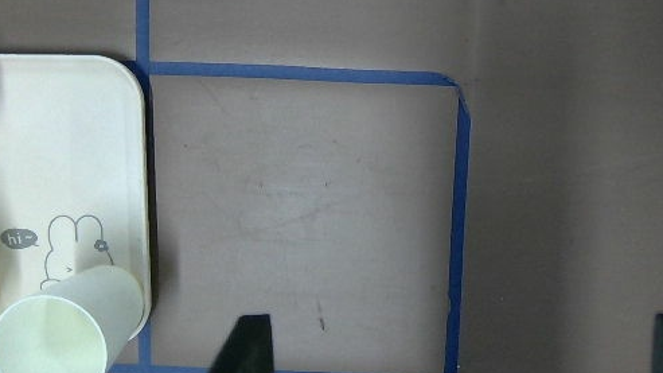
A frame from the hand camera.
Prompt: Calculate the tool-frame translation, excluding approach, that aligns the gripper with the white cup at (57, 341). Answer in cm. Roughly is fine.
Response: 28 centimeters left, 15 centimeters down

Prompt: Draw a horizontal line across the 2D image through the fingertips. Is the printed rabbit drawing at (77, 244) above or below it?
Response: Above

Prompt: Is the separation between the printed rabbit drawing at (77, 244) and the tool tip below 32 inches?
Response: Yes

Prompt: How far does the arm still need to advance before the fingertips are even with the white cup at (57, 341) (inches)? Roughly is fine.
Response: Approx. 11 inches

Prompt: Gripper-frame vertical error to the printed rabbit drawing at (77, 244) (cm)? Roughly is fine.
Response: 9 centimeters down

